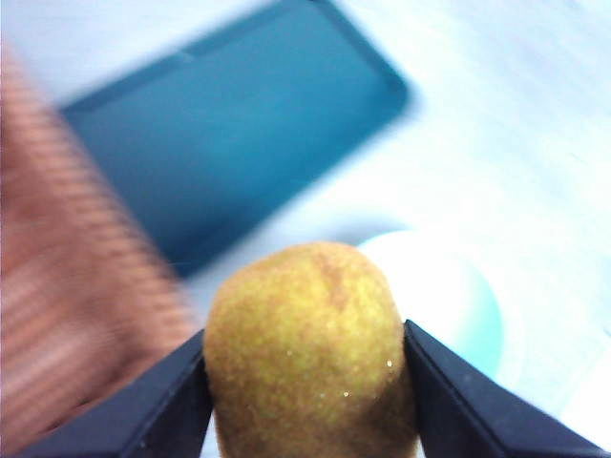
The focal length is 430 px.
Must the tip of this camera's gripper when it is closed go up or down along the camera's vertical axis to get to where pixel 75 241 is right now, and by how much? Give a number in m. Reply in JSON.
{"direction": "up", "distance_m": 0.022}

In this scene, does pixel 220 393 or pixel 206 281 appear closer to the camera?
pixel 220 393

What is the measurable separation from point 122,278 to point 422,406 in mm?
196

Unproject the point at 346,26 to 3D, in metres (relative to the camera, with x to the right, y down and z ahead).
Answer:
(0.030, -0.186, 0.398)

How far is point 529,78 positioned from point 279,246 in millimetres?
302

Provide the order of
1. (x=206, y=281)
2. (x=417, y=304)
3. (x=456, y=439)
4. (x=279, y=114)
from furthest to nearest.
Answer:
1. (x=279, y=114)
2. (x=417, y=304)
3. (x=206, y=281)
4. (x=456, y=439)

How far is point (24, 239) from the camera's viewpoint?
282mm

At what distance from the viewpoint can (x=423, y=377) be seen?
0.099 meters

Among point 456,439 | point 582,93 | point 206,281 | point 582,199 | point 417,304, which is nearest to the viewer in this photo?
point 456,439

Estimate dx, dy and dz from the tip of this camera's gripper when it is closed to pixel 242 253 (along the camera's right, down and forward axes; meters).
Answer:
(-0.052, -0.012, 0.191)

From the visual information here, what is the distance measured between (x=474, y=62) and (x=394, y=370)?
39.7 centimetres

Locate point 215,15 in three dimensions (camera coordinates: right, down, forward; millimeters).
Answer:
(-84, -185, 377)

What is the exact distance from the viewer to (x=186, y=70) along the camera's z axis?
1.156 feet

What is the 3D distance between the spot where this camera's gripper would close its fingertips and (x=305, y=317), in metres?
0.033

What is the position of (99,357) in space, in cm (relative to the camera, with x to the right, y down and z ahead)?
(-13.1, 7.9, 26.9)

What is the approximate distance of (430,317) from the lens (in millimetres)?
329

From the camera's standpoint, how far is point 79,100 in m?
0.327

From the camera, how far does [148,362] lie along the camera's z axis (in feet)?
0.851

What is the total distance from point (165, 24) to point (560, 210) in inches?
14.76

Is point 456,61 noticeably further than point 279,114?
Yes

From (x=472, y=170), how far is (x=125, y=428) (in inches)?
14.13

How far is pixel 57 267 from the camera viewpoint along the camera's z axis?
281 millimetres

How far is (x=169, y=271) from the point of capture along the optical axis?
0.300m

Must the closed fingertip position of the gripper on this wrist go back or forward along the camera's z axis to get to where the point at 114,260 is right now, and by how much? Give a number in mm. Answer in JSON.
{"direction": "forward", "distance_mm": 119}

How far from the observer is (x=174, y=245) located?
1.002 ft

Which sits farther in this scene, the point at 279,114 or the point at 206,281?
the point at 279,114
